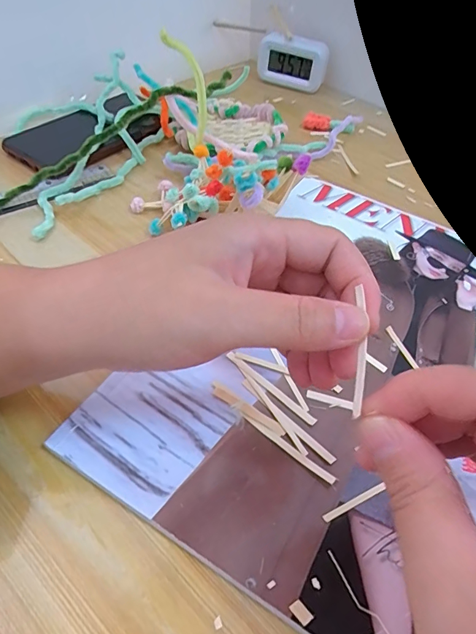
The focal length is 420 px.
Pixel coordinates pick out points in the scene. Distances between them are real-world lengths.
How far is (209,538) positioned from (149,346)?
0.104 meters

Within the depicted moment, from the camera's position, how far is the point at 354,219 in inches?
14.53

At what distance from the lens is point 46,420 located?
0.235 m

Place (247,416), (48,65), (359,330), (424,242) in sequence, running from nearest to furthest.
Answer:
(359,330) → (247,416) → (424,242) → (48,65)

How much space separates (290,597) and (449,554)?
0.314 ft

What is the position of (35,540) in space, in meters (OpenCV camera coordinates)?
(-0.094, 0.104, 0.195)

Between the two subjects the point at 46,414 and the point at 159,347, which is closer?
the point at 159,347

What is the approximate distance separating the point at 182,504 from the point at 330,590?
76mm

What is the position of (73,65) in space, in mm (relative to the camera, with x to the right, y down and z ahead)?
(-167, -256, 428)

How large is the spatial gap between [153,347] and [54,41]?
0.363 m

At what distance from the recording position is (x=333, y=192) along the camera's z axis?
390 millimetres

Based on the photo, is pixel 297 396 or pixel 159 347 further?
pixel 297 396

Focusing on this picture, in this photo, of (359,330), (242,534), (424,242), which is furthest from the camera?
(424,242)

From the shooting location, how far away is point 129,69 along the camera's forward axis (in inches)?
17.78

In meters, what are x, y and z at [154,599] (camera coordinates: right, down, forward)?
(-0.036, 0.124, 0.184)

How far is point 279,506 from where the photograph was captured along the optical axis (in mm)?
208

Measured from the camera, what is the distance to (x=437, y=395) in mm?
126

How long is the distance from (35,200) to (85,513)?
0.848ft

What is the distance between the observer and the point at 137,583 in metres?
0.187

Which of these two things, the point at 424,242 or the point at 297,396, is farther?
the point at 424,242

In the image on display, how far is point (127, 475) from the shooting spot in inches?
8.26

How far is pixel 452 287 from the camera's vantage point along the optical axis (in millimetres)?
322

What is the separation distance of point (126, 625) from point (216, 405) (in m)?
0.107
